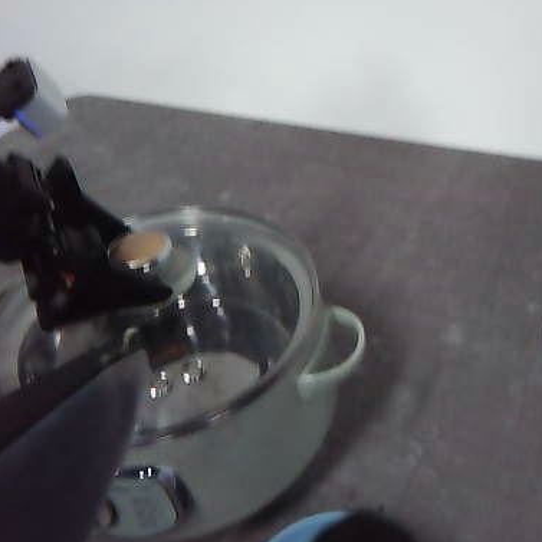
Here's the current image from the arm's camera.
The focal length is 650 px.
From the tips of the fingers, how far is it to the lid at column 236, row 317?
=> 0.44 m.
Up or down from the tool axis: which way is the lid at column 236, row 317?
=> Down.
